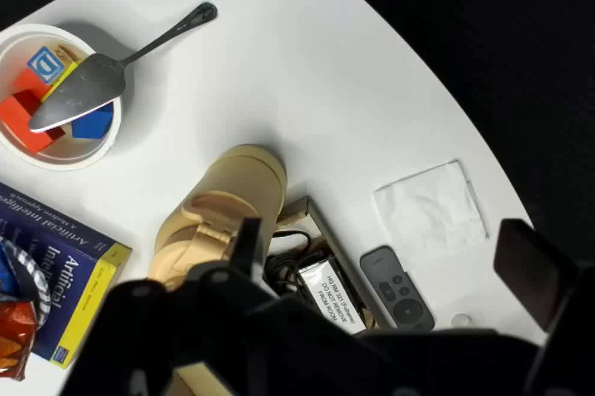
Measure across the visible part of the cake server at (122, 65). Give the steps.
Real size: about 22.4 cm
Edge pixels: (29, 121), (216, 9)
Size in pixels = sqrt((216 - 29)^2 + (121 - 9)^2) = 218 px
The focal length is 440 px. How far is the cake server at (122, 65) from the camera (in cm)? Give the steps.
Depth = focal length * real size / size in pixels = 440 * 22.4 / 218 = 45.2 cm
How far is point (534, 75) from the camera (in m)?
1.187
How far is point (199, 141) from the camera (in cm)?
52.2
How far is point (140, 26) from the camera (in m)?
0.485
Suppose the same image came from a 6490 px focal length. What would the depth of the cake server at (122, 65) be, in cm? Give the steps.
Depth = focal length * real size / size in pixels = 6490 * 22.4 / 218 = 666.9 cm
